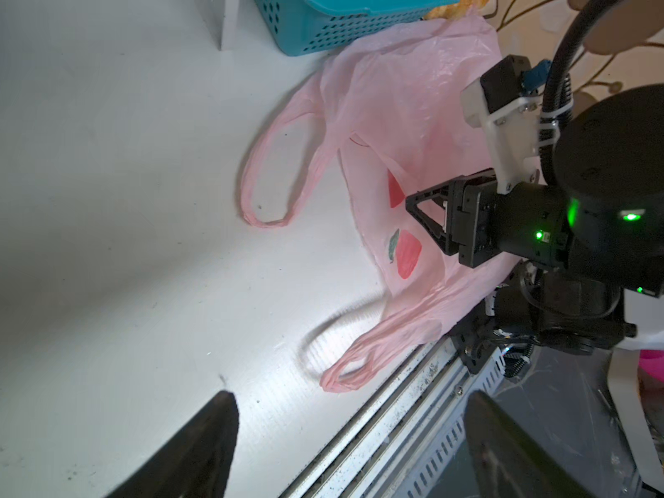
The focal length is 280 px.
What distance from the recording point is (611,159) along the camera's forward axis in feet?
0.38

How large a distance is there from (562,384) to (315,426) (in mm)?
458

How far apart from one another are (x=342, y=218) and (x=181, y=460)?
26.0 cm

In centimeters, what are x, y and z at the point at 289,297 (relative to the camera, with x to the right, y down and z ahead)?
(-4.0, 4.4, 27.5)

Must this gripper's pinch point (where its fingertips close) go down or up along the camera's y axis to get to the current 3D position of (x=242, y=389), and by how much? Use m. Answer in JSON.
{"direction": "down", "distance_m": 0.063}

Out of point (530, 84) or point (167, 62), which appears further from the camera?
point (167, 62)

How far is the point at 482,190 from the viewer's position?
203 millimetres

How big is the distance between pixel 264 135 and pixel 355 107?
115 millimetres

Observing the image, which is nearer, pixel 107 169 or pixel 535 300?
pixel 107 169

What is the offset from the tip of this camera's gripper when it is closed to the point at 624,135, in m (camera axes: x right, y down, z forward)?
(0.127, -0.099, 0.022)

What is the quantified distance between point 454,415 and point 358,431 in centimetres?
13.7

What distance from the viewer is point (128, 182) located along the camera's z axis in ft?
0.76

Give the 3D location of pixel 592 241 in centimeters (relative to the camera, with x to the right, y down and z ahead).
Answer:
(14.1, -0.4, 13.9)

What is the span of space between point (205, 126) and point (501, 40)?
575 millimetres

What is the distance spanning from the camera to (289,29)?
0.27 meters

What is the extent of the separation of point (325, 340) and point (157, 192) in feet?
0.64

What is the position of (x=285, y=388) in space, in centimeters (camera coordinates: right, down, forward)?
(-4.2, 12.2, 26.3)

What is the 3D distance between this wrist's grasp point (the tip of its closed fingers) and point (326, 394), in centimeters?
20.3

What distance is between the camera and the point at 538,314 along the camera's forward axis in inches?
12.37

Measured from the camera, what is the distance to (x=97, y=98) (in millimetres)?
232

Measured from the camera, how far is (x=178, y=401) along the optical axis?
229 mm

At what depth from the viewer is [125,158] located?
234 mm

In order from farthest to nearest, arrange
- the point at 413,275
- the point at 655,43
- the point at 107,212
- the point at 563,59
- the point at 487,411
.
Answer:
the point at 655,43 > the point at 413,275 > the point at 107,212 > the point at 563,59 > the point at 487,411

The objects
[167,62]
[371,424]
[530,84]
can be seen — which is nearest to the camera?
[530,84]

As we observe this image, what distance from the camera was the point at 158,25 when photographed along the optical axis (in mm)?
256

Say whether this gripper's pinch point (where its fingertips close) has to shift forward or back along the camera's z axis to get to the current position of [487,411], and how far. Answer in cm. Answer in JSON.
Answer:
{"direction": "back", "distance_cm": 1.7}

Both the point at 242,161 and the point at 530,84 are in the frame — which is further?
the point at 242,161
